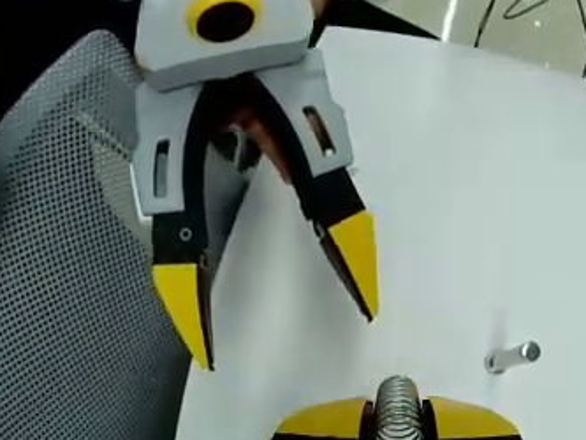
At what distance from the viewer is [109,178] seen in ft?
0.715

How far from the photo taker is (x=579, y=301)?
0.695ft

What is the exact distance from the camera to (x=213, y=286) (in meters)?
0.271

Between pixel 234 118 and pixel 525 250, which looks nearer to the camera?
pixel 234 118

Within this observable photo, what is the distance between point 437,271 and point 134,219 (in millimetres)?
212

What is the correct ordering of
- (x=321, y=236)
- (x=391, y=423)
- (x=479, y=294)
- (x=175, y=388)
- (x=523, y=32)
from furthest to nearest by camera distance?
1. (x=523, y=32)
2. (x=175, y=388)
3. (x=479, y=294)
4. (x=321, y=236)
5. (x=391, y=423)

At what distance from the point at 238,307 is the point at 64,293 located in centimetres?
12.4

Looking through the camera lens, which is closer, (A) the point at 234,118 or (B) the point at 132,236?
(A) the point at 234,118

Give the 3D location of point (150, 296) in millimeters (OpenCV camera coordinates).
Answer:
(-104, 52, 250)

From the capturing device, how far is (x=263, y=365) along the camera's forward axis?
237 mm

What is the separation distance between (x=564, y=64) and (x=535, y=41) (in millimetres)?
197

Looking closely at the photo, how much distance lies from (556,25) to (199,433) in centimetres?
229.5

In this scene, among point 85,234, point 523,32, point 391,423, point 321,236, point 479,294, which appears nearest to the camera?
point 391,423

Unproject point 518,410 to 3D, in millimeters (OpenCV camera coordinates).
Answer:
(141, 127, 188)

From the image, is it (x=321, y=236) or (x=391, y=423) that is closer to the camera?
(x=391, y=423)

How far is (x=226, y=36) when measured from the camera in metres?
0.114

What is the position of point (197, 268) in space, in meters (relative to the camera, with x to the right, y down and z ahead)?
(-0.041, 0.020, 0.154)

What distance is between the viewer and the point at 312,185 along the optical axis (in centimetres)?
16.0

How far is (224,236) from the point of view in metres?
0.300

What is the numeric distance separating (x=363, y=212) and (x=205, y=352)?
0.307ft

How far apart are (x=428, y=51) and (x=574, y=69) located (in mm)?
1583

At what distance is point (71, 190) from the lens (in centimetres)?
19.8

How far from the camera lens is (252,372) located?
23.6cm
